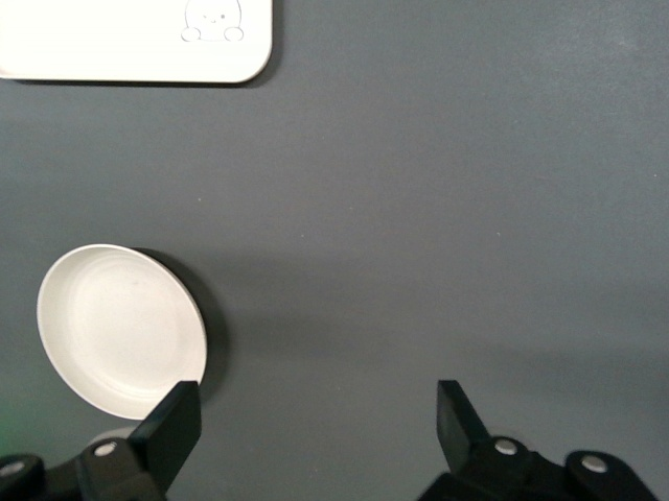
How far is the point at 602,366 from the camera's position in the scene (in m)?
0.361

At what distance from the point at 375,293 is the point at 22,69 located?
0.413m

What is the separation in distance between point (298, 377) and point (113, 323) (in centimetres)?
21.7

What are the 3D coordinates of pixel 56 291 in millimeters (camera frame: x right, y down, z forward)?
(-305, 43, 436)

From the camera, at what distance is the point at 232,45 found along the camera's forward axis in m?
0.355

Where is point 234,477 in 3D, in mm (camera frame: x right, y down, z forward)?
(-121, 267, 475)

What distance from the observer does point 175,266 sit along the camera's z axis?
423 millimetres

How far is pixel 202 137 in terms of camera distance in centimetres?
38.4

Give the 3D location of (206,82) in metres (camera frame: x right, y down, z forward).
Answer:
(-0.121, -0.157, 0.372)

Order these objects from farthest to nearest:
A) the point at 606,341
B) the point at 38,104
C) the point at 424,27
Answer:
1. the point at 38,104
2. the point at 606,341
3. the point at 424,27

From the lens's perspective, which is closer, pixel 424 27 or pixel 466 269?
pixel 424 27

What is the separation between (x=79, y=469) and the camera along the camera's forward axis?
0.331 feet

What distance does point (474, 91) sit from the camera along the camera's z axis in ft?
1.083

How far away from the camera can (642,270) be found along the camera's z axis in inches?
13.25

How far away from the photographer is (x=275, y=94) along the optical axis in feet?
1.188

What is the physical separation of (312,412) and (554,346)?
9.84 inches

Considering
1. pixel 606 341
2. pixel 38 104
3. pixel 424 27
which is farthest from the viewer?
pixel 38 104

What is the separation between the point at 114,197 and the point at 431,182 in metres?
0.320

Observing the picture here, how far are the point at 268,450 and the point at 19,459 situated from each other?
39.4 centimetres

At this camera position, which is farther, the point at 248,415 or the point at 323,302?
the point at 248,415

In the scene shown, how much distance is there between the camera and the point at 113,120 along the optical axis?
15.66 inches

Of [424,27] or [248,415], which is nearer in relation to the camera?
[424,27]

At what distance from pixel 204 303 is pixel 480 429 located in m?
0.360
